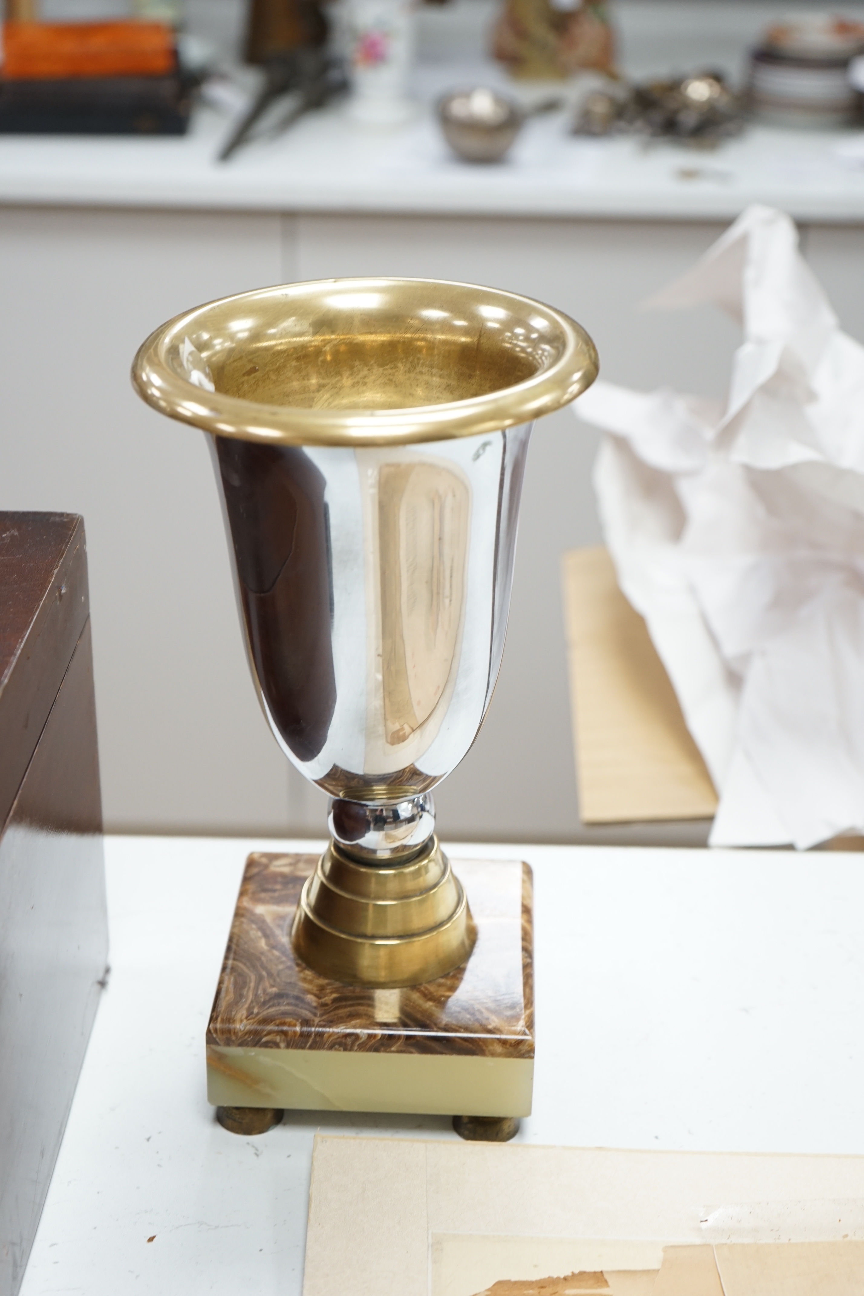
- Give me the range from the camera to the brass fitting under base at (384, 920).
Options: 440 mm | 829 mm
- 829 mm
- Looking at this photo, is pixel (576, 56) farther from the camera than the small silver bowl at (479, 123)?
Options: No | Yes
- Yes
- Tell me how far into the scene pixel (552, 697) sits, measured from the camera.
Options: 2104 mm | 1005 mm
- 2104 mm
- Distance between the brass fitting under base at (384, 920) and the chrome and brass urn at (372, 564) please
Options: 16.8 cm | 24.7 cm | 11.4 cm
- 16.8 cm
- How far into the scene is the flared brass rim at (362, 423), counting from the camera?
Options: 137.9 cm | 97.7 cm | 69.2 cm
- 69.2 cm
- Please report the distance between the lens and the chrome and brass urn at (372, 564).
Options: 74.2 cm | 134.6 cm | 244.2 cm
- 74.2 cm
